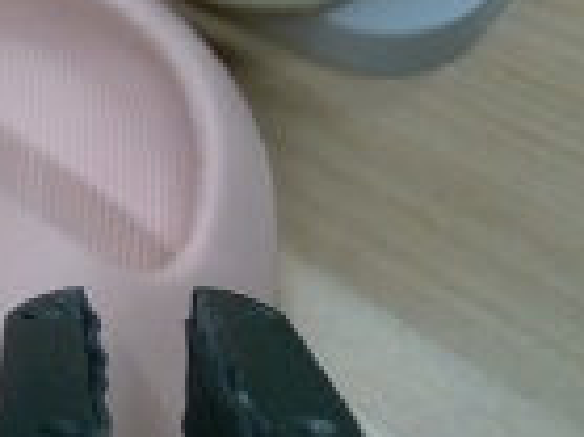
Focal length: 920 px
**Compare the depth of the point at <39, 161> and the point at <170, 384>. Which is farther?**
the point at <39, 161>

**Compare the depth of the point at <174, 346> and the point at <6, 60>. Which is farther?**
the point at <6, 60>

**Compare the depth of the point at <199, 6> and the point at <31, 342>. Which is farther?**
the point at <199, 6>

**Estimate how far from the lens the point at <518, 199> is. Give it in metres. A rough figure will do.**
0.19 m

**Next, the distance between the point at <199, 6> and the point at <39, 161>. Give it in metres. A rough figure will do.**
0.07 m

**Give the 3D distance separating the point at <174, 346> and the point at <518, 199>. Give it in metres. A rough figure will do.**
0.09 m

